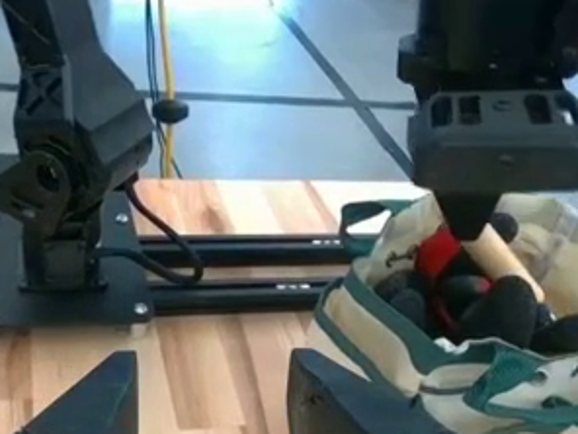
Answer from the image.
Operator: What distance is the surface at (325, 403) from the camera at?
Robot: about 89 mm
Operator: What distance is the surface at (577, 174) from the camera at?
Robot: about 239 mm
Operator: What distance is the surface at (100, 294) from the camera at?
Robot: about 439 mm
Operator: What distance is the surface at (159, 188) from the camera at?
Robot: about 607 mm
Operator: What distance is the surface at (88, 81) from the camera at?
Robot: about 362 mm
